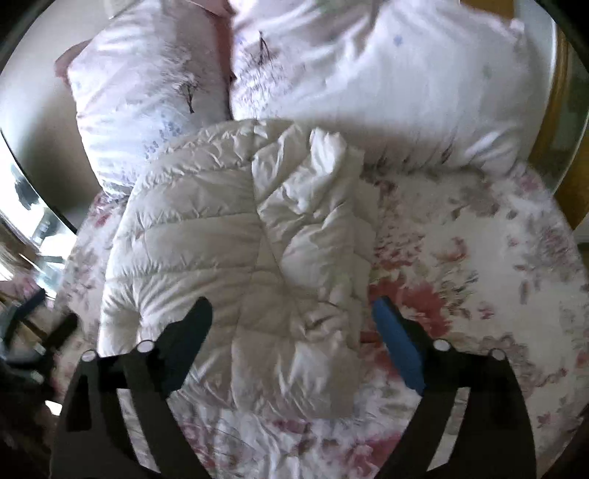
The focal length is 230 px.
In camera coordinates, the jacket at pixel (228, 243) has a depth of 0.17 m.
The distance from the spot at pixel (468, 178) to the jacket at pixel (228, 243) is 0.40 m.
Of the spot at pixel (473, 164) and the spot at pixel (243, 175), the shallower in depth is the spot at pixel (243, 175).
